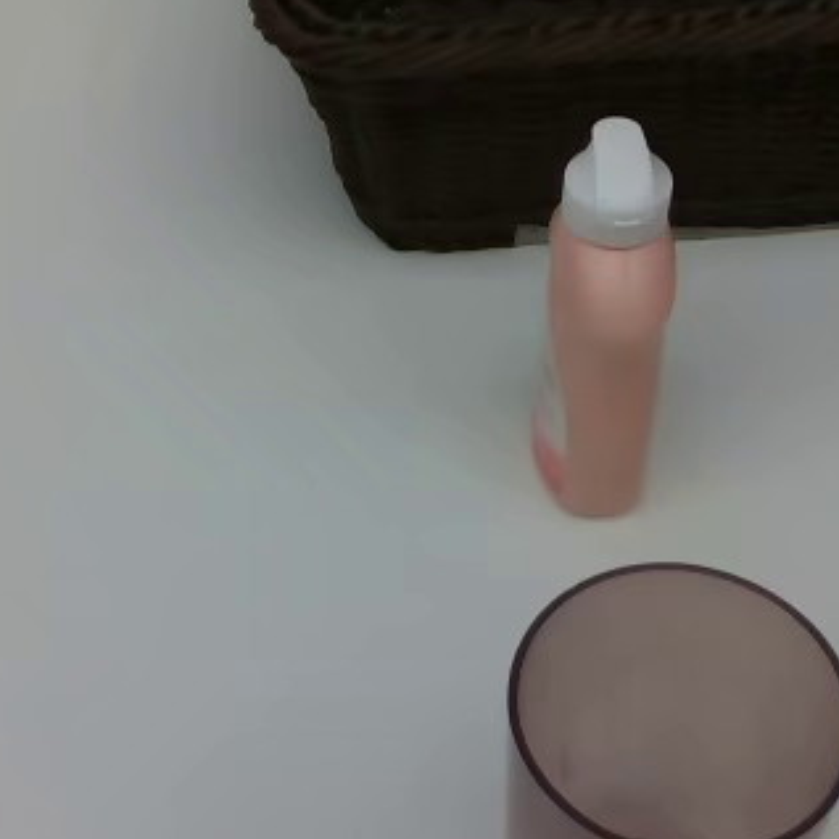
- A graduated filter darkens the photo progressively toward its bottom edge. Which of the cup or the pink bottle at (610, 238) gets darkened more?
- The cup.
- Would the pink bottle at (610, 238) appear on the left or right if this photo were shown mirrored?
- Left.
